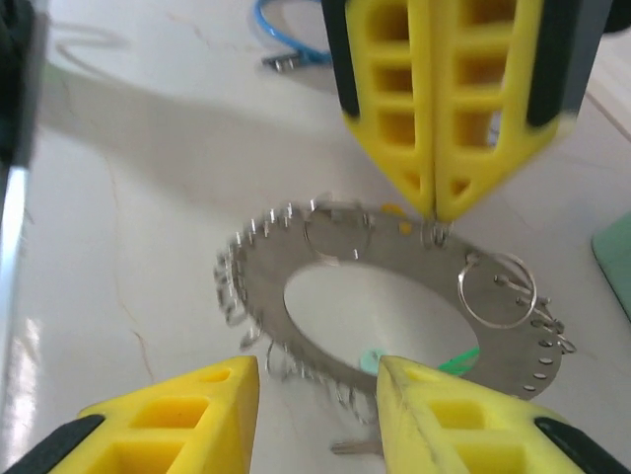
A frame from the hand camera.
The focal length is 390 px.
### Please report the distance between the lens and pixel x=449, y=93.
8.2 cm

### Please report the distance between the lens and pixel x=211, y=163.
32.0 cm

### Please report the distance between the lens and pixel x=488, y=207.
37.8 cm

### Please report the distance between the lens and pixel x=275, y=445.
21.7 cm

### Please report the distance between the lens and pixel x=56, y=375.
20.9 cm

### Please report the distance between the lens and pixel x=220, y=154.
32.7 cm

